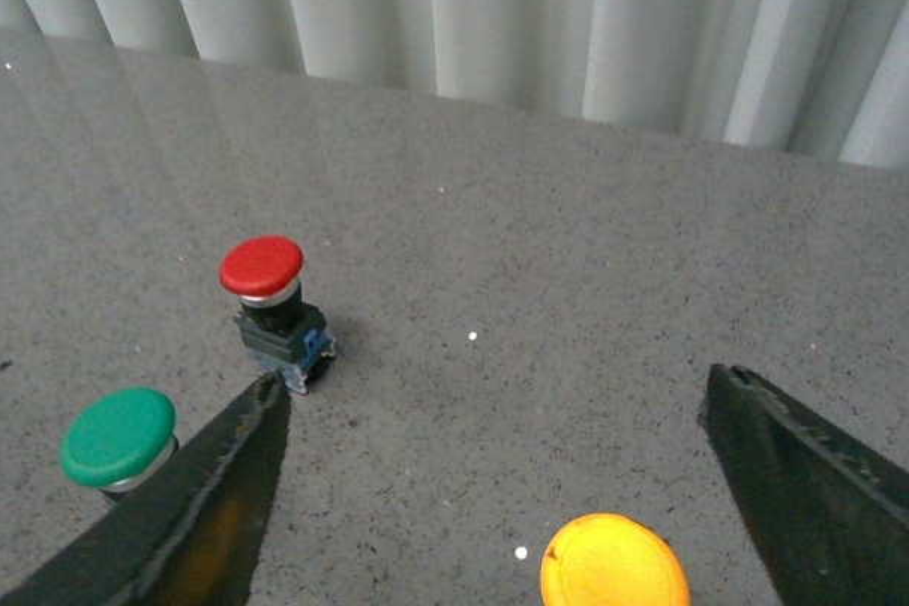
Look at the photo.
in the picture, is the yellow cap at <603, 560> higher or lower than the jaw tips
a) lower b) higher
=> a
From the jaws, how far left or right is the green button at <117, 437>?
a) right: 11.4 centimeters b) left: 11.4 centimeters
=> b
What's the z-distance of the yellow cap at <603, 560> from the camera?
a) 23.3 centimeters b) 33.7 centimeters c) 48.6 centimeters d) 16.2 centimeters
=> d
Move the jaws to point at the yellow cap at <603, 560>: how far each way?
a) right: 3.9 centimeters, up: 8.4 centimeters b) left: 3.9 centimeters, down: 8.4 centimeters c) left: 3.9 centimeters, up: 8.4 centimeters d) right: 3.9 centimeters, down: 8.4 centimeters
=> d
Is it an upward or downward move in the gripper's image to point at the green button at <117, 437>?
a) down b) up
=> a
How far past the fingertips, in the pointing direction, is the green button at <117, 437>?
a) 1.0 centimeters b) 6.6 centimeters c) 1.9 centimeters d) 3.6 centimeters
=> b
